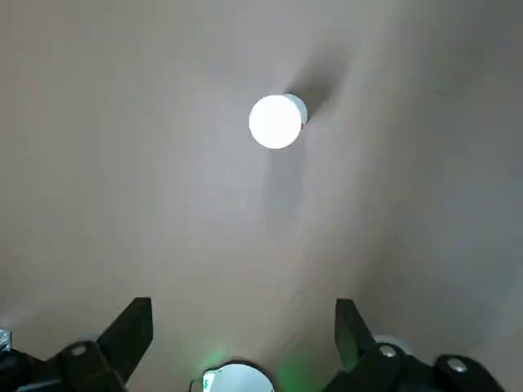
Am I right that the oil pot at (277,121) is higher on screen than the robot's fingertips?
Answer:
Yes.
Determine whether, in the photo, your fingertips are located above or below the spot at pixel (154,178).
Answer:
In the photo, the fingertips are below the spot at pixel (154,178).
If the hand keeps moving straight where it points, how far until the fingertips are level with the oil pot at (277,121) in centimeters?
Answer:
Measured along the approach axis, the fingertips are short of the oil pot at (277,121) by 22.1cm.
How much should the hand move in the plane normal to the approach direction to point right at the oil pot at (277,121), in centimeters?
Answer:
In the gripper's own frame, pointing the fingers straight at the oil pot at (277,121) calls for a shift of 2.1cm right and 11.4cm up.
